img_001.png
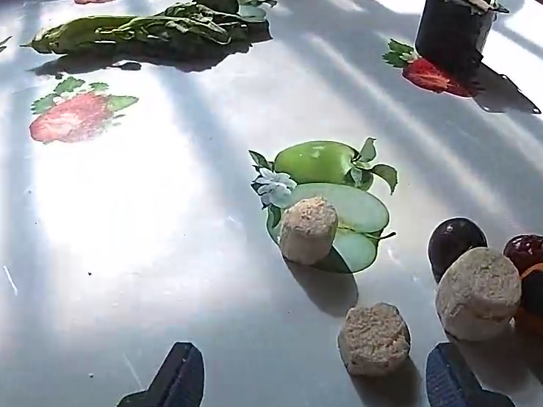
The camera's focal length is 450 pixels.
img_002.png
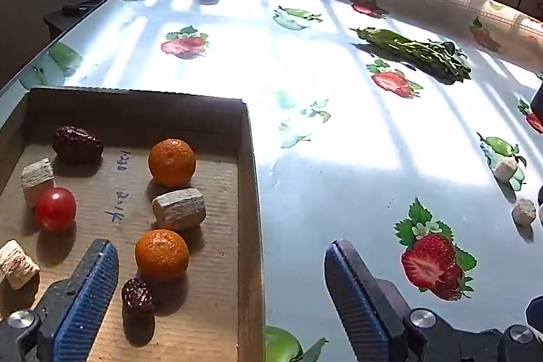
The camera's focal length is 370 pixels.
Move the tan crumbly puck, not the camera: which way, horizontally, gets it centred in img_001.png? Left
